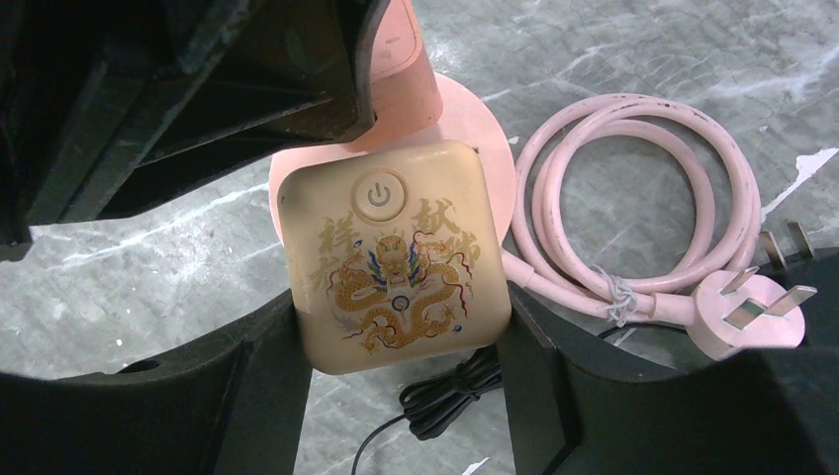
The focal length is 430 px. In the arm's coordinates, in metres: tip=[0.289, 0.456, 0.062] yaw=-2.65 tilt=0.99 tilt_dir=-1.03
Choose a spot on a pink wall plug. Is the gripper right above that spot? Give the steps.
Pink wall plug: at (742, 309)
Going straight down, the gripper lands at: (410, 289)
Error right in the picture ≈ 0.131 m
Error up in the picture ≈ -0.008 m
Picture right, in the arm's axes = (cos(yaw), sin(yaw)) = (cos(-2.65), sin(-2.65)) = (-0.882, -0.472)
Picture up, in the arm's axes = (-sin(yaw), cos(yaw)) = (0.472, -0.882)
Move = error right × picture right + error up × picture up = 0.131 × (-0.882, -0.472) + (-0.008) × (0.472, -0.882) = (-0.119, -0.055) m
Target = tip + move = (0.289, 0.456) + (-0.119, -0.055) = (0.170, 0.401) m
Length of the move = √((-0.119)² + (-0.055)²) = 0.131 m
Lined up (within 0.02 m)? 0.131 ≥ 0.02, so no
